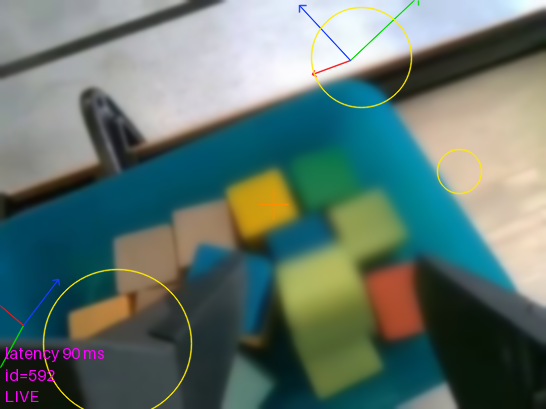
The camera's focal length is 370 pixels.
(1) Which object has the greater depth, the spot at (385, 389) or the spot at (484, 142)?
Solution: spot at (484, 142)
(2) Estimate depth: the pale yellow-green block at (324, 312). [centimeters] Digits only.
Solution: 14.2
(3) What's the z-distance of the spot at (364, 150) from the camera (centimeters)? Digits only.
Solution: 18.0
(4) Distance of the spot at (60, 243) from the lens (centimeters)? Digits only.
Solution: 17.7
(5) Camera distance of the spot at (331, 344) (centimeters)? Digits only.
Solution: 14.3
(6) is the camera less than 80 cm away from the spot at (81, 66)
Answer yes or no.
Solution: no
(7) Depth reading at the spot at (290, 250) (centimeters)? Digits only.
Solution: 17.3
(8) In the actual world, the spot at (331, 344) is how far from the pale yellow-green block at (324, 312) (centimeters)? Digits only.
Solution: 1.3
